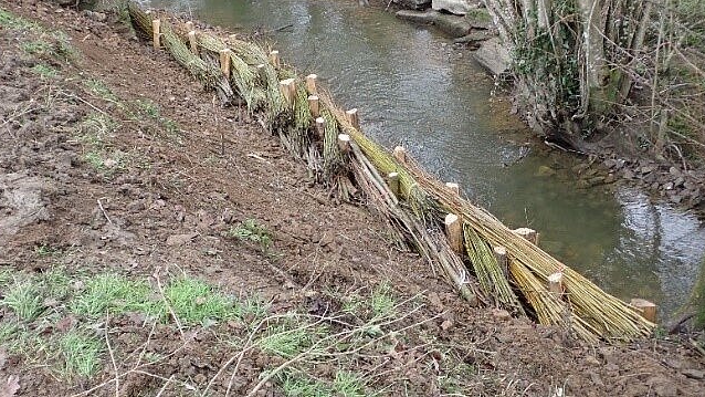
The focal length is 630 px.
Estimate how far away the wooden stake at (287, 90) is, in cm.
645.3
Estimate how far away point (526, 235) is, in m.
4.703
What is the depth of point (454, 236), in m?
4.531
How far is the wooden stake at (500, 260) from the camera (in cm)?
428.1
